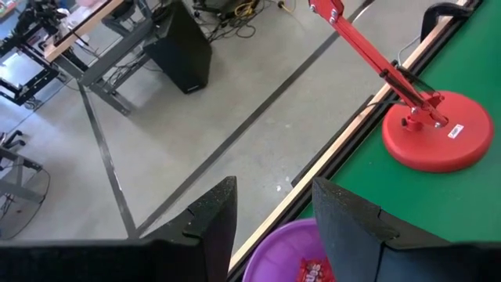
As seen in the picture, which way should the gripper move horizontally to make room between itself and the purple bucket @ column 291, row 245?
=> left
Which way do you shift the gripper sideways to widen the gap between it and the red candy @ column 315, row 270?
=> left
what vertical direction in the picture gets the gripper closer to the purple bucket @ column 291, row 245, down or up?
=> down
